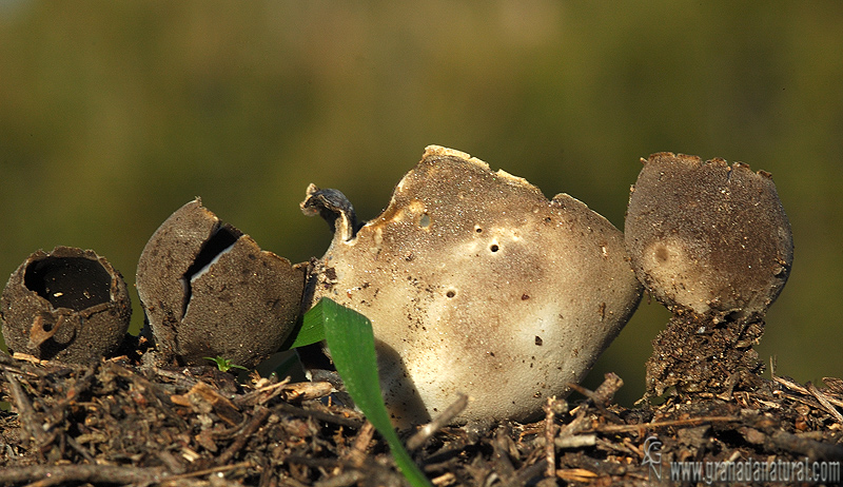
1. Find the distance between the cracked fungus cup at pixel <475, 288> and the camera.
Approximately 8.3 cm.
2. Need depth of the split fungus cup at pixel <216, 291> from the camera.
Estimated at 8.0 cm.
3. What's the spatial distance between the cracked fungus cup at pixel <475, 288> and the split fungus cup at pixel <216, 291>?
It's about 2.4 cm.
